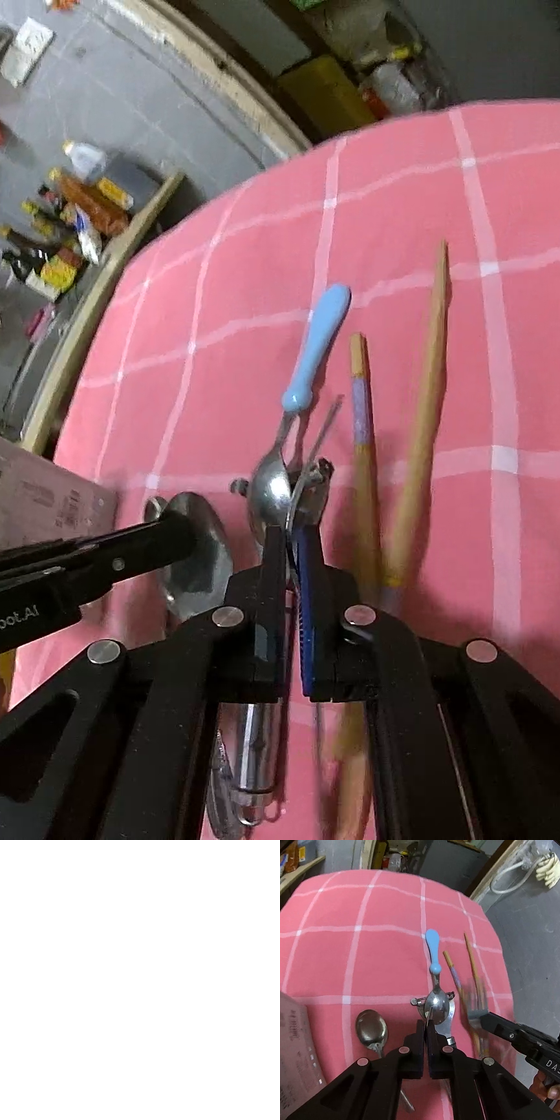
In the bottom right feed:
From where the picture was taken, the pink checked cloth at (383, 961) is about 6 inches away.
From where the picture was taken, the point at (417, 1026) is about 4 inches away.
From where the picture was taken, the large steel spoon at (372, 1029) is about 5 inches away.
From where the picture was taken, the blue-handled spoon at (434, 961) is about 7 inches away.
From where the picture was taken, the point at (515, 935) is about 22 inches away.
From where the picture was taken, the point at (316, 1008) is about 5 inches away.
